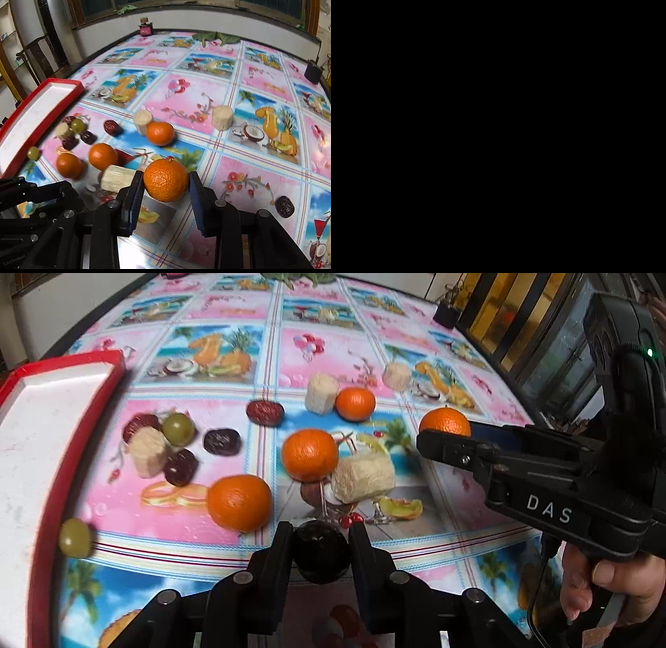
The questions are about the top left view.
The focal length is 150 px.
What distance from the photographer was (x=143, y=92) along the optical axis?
27.5cm

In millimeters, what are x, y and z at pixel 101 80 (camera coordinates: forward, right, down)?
(337, -159, -137)

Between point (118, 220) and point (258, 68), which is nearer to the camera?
point (118, 220)

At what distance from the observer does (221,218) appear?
6.5cm

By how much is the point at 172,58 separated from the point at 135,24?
130.6 cm

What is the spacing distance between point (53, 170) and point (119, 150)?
120 millimetres

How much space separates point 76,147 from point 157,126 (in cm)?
13.9

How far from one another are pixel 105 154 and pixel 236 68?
0.334 meters

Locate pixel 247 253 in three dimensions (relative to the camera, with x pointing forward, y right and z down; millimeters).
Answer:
(89, 75, 108)

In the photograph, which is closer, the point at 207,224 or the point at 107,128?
the point at 207,224

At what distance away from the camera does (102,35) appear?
1431 mm

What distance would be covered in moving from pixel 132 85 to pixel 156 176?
242 mm

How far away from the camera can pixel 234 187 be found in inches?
5.91

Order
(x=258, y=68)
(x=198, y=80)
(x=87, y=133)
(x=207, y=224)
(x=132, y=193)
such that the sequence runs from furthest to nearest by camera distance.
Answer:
(x=258, y=68) > (x=198, y=80) > (x=87, y=133) > (x=132, y=193) > (x=207, y=224)

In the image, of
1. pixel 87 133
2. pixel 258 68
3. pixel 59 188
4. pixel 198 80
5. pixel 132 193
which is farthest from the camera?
pixel 258 68

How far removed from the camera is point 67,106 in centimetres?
27.1

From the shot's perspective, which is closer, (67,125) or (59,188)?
(59,188)

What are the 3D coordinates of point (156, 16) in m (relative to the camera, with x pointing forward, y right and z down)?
(1.098, -0.081, -1.106)

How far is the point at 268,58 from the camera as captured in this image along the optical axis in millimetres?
354

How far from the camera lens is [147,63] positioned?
1.169 ft

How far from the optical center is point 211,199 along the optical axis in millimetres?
82

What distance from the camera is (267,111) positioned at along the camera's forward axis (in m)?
0.215

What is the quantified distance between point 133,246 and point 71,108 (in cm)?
29.2
